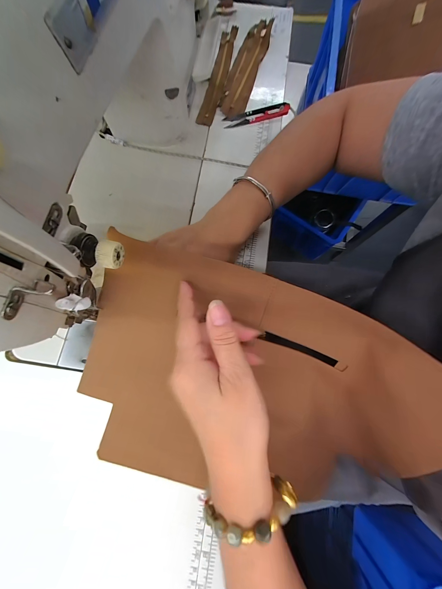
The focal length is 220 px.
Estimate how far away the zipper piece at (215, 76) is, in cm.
37.5
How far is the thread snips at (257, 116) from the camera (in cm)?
35.3
